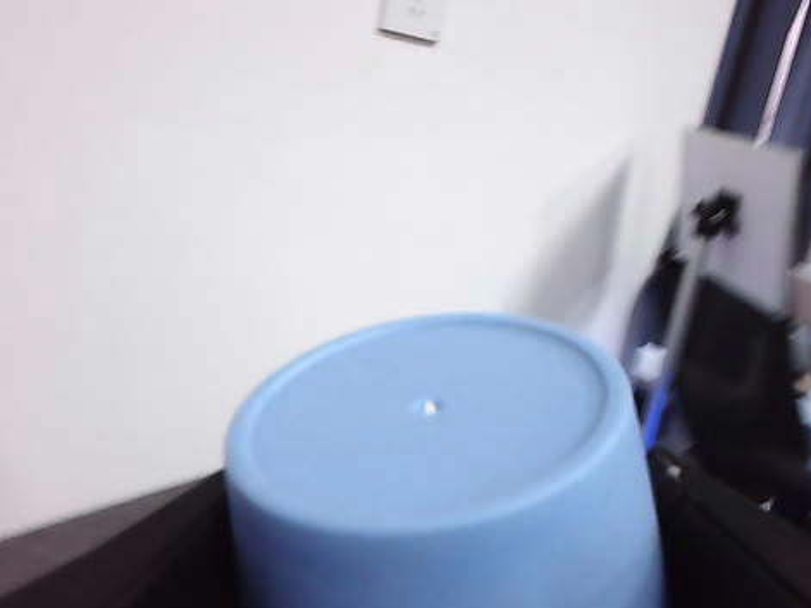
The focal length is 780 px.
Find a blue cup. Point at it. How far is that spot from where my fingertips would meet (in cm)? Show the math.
Where the fingertips would meet: at (453, 475), depth ≈ 13.3 cm
Blue cup: at (443, 510), depth ≈ 8.7 cm
Ahead = object depth - fingertip depth = 8.7 - 13.3 = -4.6 cm
Right of the fingertips ≈ -0.1 cm
Down from the fingertips ≈ -0.5 cm
Distance = √(ahead² + right² + down²) = √((-4.6)² + (-0.1)² + (-0.5)²) = 4.6 cm
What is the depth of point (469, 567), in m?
0.085
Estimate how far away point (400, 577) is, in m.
0.085
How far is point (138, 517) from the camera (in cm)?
73.8
